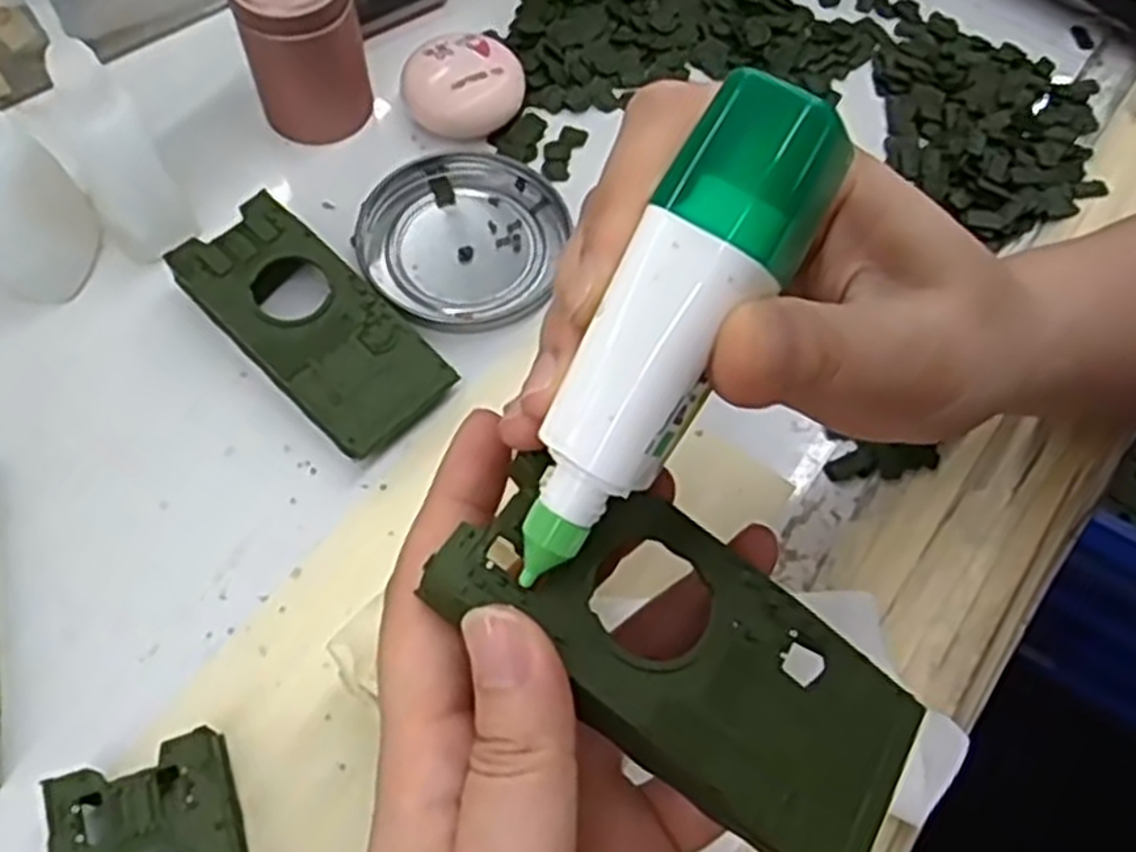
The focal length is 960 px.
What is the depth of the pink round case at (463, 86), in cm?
38.8
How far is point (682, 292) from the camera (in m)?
0.162
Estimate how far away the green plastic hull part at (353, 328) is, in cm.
33.7
